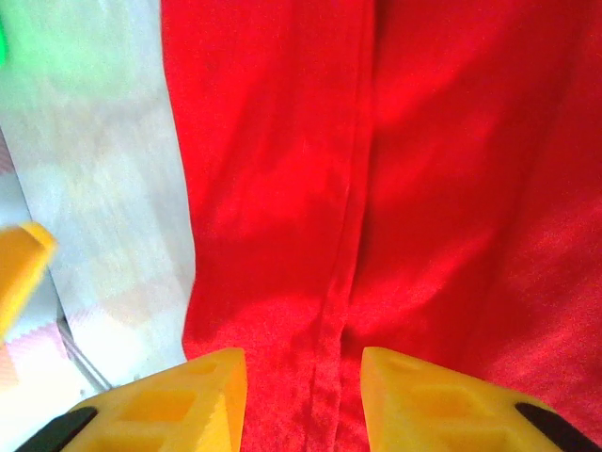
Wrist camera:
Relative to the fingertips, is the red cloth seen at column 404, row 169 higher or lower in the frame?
Higher.
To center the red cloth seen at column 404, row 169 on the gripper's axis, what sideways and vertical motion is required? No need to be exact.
Right: 0.03 m, up: 0.04 m.
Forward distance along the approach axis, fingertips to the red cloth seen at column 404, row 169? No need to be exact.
0.04 m.
